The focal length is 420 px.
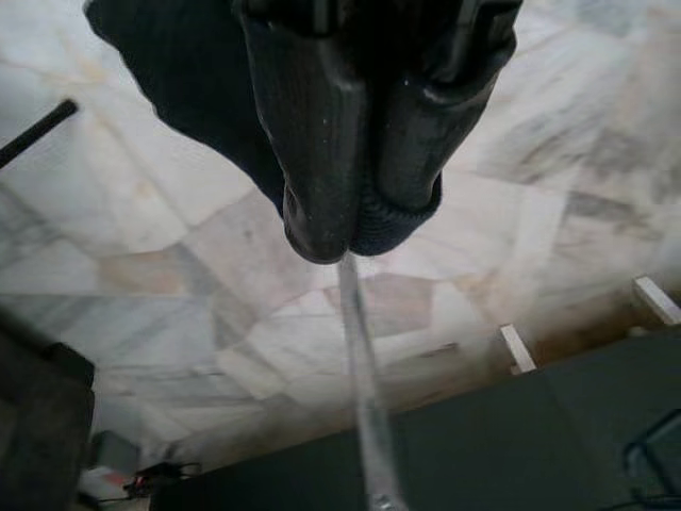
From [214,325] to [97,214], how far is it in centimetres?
41.3

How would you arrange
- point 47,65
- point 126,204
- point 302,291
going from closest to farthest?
point 47,65 < point 126,204 < point 302,291

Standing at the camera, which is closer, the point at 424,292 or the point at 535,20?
the point at 535,20

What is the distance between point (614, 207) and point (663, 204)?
0.426ft

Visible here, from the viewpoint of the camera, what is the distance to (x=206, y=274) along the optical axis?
102.1cm

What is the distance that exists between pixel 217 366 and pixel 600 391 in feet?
3.321

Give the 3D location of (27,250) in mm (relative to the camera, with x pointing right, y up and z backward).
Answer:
(-691, 25, -924)

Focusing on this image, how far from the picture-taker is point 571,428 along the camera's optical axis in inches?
36.05

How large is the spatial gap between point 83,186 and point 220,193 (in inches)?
10.71

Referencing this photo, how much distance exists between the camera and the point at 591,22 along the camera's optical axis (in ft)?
2.513

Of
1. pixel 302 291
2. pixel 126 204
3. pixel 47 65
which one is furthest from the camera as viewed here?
pixel 302 291

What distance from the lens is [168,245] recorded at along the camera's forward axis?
955mm

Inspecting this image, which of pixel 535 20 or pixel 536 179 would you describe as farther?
pixel 536 179

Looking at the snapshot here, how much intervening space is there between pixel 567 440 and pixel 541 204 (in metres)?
0.525

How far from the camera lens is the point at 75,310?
105.3cm

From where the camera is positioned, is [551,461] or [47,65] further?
[551,461]

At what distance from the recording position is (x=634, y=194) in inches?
39.16

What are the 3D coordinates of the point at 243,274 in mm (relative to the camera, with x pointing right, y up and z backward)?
(-238, -30, -1034)

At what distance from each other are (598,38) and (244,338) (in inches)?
42.02

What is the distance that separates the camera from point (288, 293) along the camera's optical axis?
1097mm

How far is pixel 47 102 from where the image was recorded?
2.436 ft

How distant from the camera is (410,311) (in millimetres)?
1191

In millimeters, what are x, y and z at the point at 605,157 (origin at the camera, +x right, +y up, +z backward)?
(584, 231, -922)
